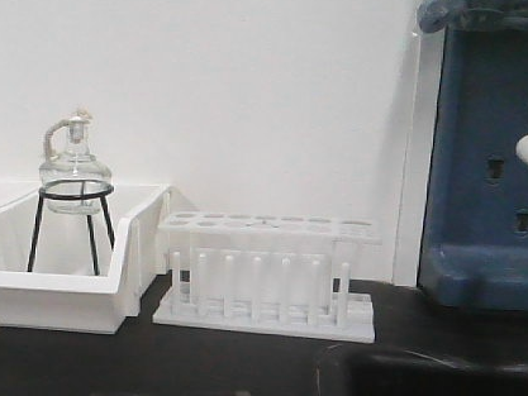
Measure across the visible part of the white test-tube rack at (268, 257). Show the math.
True span ≈ 12.9 cm
Endpoints: (263, 331), (271, 216)
Span in pixels = √((271 − 263)² + (331 − 216)²) = 115 px
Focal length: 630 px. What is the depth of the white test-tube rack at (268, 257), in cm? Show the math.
Depth = focal length × true span ÷ span in pixels = 630 × 12.9 ÷ 115 = 70.7 cm
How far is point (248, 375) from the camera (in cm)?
55.4
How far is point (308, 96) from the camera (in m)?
0.735
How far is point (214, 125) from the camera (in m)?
0.769
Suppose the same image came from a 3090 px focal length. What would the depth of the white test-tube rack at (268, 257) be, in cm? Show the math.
Depth = focal length × true span ÷ span in pixels = 3090 × 12.9 ÷ 115 = 346.6 cm
